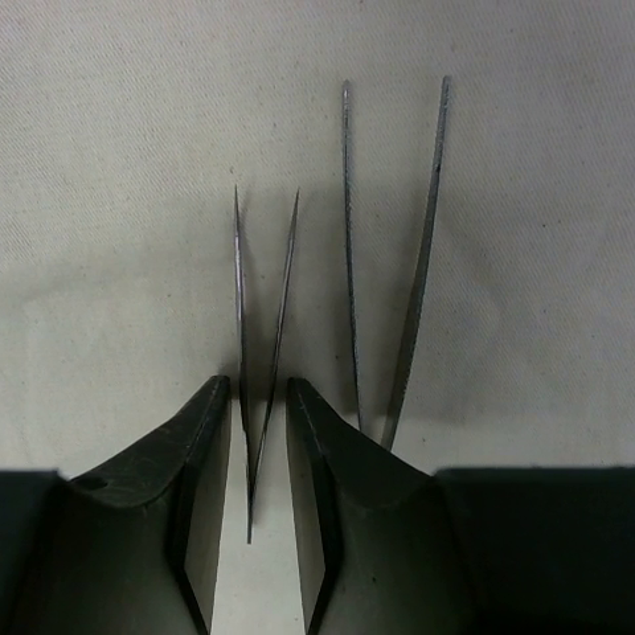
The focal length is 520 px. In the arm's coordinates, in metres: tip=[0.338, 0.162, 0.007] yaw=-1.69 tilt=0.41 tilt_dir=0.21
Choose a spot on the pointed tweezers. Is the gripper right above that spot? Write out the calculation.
Pointed tweezers: pixel (416, 298)
Spot straight below the gripper: (249, 380)
Offset right in the picture ≈ 0.043 m
Offset up in the picture ≈ 0.029 m
Picture right, in the arm's axes = (cos(yaw), sin(yaw)) = (cos(-1.69), sin(-1.69)) = (-0.119, -0.993)
Picture up, in the arm's axes = (-sin(yaw), cos(yaw)) = (0.993, -0.119)
Move = offset right × picture right + offset up × picture up = 0.043 × (-0.119, -0.993) + 0.029 × (0.993, -0.119) = (0.024, -0.046) m
Goal = tip + move = (0.338, 0.162) + (0.024, -0.046) = (0.362, 0.116) m
Length of the move = √(0.024² + (-0.046)²) = 0.052 m
Lined up (within 0.02 m)? 0.052 ≥ 0.02, so no
